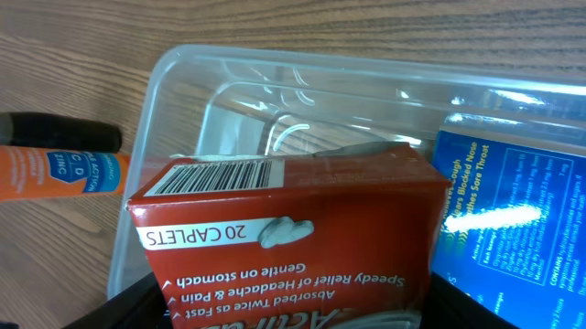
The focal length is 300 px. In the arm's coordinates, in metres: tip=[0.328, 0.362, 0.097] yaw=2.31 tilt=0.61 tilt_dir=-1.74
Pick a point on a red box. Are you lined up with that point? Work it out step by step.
Red box: at (296, 251)
Spot straight below the gripper: (289, 272)
Offset right in the image ≈ 0.015 m
Offset up in the image ≈ 0.015 m
Image right, in the arm's axes = (cos(yaw), sin(yaw)) = (cos(2.31), sin(2.31)) = (-0.674, 0.739)
Image up, in the arm's axes = (-sin(yaw), cos(yaw)) = (-0.739, -0.674)
Move = offset right * image right + offset up * image up = 0.015 * (-0.674, 0.739) + 0.015 * (-0.739, -0.674) = (-0.021, 0.001) m
Goal = tip + move = (0.328, 0.362) + (-0.021, 0.001) = (0.307, 0.363) m
Length of the move = sqrt((-0.021)^2 + 0.001^2) = 0.021 m
Lined up (within 0.02 m)? 0.021 >= 0.02, so no
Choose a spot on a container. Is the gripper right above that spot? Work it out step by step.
Container: at (239, 100)
Spot straight below the gripper: (289, 272)
Offset right in the image ≈ -0.094 m
Offset up in the image ≈ 0.091 m
Image right, in the arm's axes = (cos(yaw), sin(yaw)) = (cos(2.31), sin(2.31)) = (-0.674, 0.739)
Image up, in the arm's axes = (-sin(yaw), cos(yaw)) = (-0.739, -0.674)
Move = offset right * image right + offset up * image up = -0.094 * (-0.674, 0.739) + 0.091 * (-0.739, -0.674) = (-0.004, -0.131) m
Goal = tip + move = (0.328, 0.362) + (-0.004, -0.131) = (0.324, 0.231) m
Length of the move = sqrt((-0.004)^2 + (-0.131)^2) = 0.131 m
Lined up (within 0.02 m)? 0.131 >= 0.02, so no
